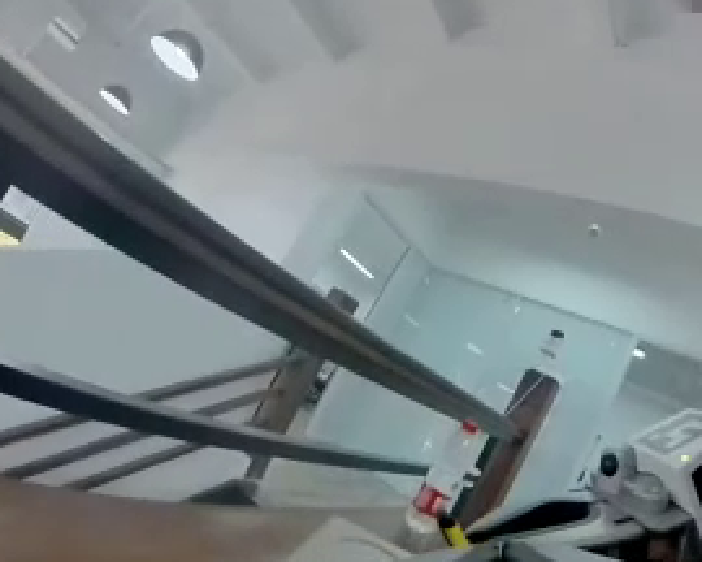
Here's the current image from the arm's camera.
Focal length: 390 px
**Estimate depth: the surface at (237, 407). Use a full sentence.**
The range from the camera to the surface at (237, 407) is 245.6 centimeters.

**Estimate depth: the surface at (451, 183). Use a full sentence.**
The range from the camera to the surface at (451, 183) is 256.2 centimeters.

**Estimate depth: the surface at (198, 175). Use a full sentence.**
The range from the camera to the surface at (198, 175) is 584.2 centimeters.

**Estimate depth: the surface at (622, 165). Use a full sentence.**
The range from the camera to the surface at (622, 165) is 173.1 centimeters.

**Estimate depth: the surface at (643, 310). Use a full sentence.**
The range from the camera to the surface at (643, 310) is 300.7 centimeters.

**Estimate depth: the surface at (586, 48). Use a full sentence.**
The range from the camera to the surface at (586, 48) is 239.4 centimeters.

